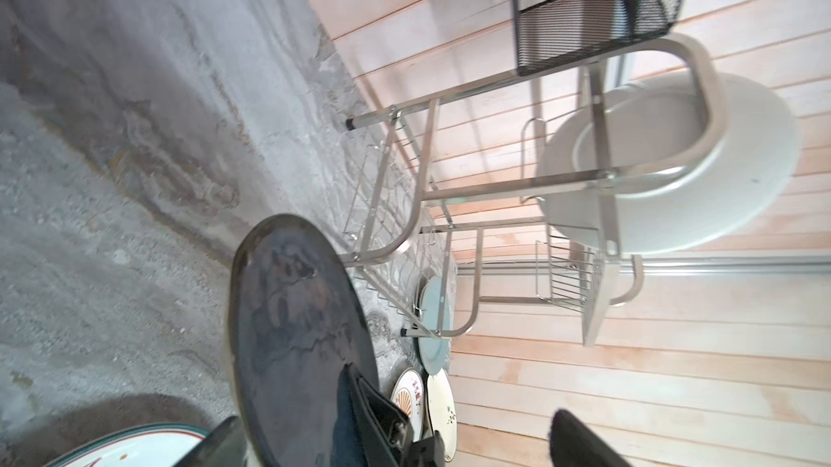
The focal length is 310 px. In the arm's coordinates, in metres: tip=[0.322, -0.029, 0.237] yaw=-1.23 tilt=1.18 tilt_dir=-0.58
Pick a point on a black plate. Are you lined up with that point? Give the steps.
Black plate: at (296, 322)
Spot straight below the gripper: (68, 362)
Gap right in the picture ≈ 0.060 m
Gap up in the picture ≈ 0.022 m
Picture right, in the arm's axes = (cos(yaw), sin(yaw)) = (cos(-1.23), sin(-1.23)) = (0.334, -0.942)
Picture up, in the arm's axes = (-sin(yaw), cos(yaw)) = (0.942, 0.334)
Move = gap right × picture right + gap up × picture up = 0.060 × (0.334, -0.942) + 0.022 × (0.942, 0.334) = (0.041, -0.049) m
Goal = tip + move = (0.322, -0.029) + (0.041, -0.049) = (0.363, -0.078) m
Distance to move = √(0.041² + (-0.049)²) = 0.064 m
Lined up (within 0.02 m)? 0.064 ≥ 0.02, so no
